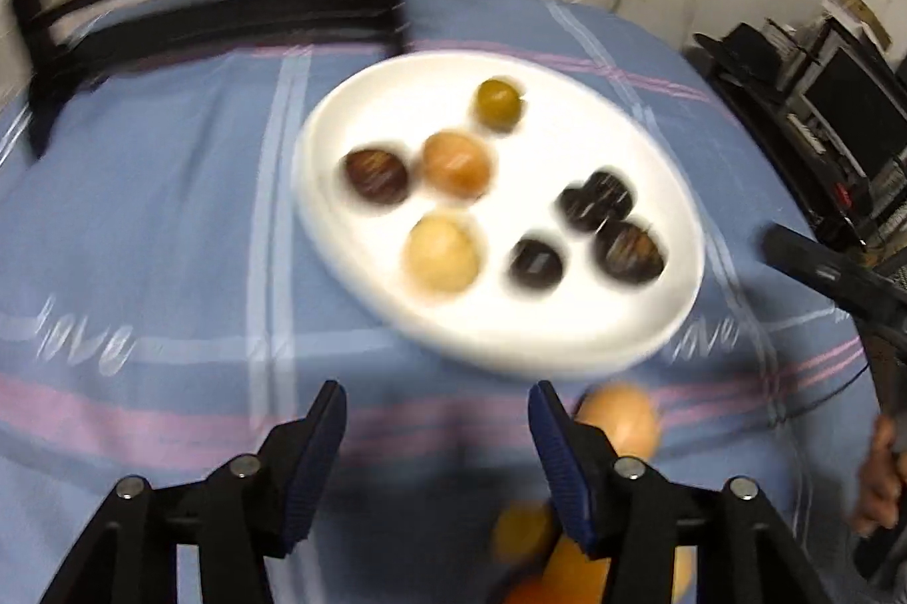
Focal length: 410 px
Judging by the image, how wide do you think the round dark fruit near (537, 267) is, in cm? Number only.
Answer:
2.7
